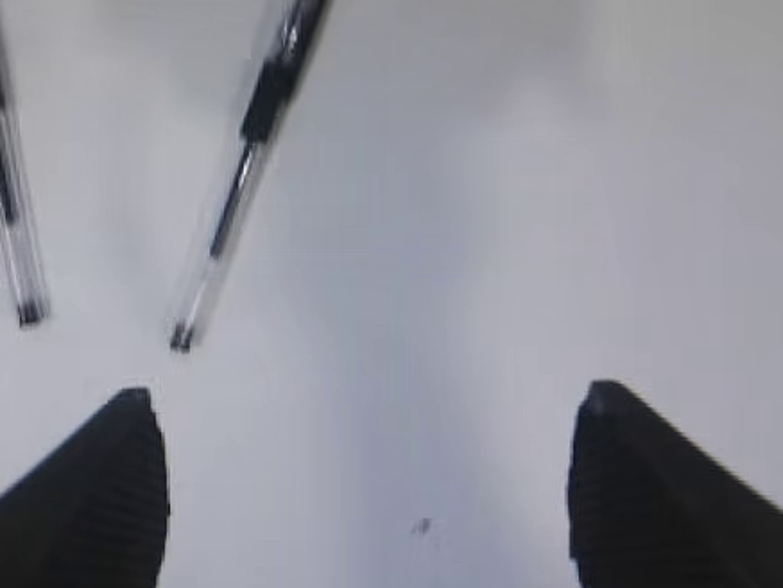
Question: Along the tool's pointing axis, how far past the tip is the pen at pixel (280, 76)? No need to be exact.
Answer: approx. 0.20 m

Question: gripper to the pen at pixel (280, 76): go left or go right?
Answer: left

